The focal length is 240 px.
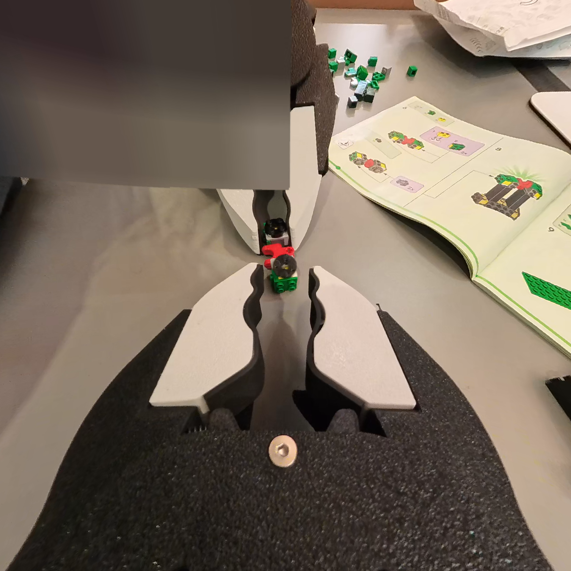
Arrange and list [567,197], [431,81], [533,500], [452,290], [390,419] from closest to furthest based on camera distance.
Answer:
[390,419] < [533,500] < [452,290] < [567,197] < [431,81]

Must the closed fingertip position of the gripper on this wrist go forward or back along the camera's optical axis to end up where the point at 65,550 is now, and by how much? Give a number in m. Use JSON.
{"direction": "back", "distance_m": 0.106}

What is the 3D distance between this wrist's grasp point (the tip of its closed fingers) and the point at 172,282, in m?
0.088

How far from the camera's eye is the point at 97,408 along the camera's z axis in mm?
60

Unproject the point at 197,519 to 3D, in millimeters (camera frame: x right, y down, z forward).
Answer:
(-15, 40, 41)

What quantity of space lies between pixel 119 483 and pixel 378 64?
0.480m

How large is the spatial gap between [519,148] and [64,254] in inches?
16.44

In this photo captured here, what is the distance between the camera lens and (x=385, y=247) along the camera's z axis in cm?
19.3

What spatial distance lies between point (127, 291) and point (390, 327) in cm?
17.2

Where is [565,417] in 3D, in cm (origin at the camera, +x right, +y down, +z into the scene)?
(16.4, 7.8, 14.0)

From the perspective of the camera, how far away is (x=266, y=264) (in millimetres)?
169

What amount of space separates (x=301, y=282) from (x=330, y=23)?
0.484 meters

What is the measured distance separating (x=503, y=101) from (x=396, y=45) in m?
0.182

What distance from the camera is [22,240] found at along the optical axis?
0.187m

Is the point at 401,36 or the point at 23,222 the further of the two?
the point at 401,36

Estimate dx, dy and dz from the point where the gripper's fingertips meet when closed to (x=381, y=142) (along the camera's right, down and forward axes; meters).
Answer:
(0.101, -0.141, 0.110)

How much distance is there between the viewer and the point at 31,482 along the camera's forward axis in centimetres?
12.0

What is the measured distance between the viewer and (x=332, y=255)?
0.189 metres

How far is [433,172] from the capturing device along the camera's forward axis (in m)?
0.227

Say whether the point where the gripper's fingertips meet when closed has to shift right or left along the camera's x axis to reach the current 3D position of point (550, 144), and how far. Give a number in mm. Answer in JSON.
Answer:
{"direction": "right", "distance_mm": 287}

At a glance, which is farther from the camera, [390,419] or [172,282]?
[172,282]

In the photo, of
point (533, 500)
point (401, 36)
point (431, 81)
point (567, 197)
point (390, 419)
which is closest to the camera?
point (390, 419)

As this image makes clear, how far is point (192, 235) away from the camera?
0.194m

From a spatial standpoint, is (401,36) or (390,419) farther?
(401,36)

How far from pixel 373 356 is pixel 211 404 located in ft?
0.162

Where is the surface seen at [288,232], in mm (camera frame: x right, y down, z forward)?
(2, -38, 173)

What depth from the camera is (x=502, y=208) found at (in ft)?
0.633
